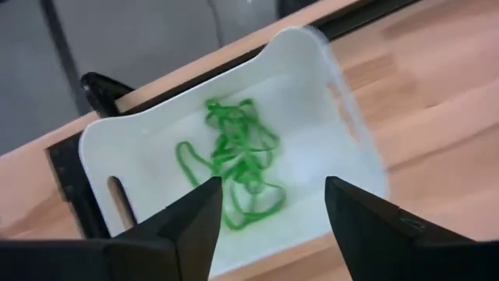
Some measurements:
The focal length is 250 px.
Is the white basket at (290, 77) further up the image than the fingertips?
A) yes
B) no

A

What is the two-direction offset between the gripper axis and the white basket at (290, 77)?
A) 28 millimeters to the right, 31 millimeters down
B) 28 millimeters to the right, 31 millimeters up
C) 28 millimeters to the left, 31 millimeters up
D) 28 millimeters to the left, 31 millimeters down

B

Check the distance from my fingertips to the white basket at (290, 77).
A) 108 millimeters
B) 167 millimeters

B

